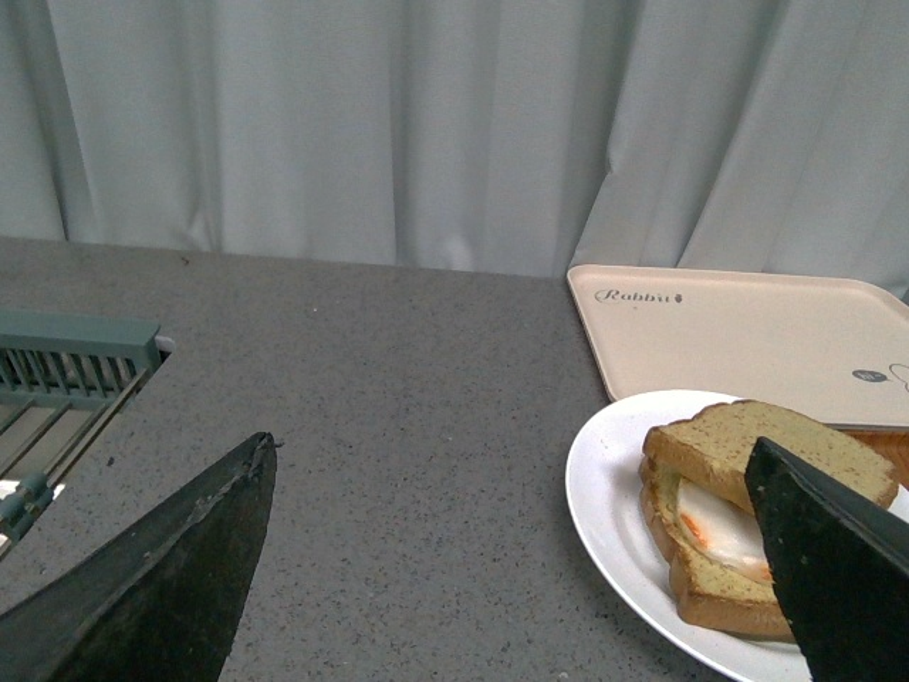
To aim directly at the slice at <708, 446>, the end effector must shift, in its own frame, down.
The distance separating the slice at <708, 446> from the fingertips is 0.269 meters.
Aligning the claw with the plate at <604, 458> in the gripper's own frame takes 0.093 meters right and 0.191 meters down.
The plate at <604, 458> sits 0.305 meters from the gripper's fingertips.
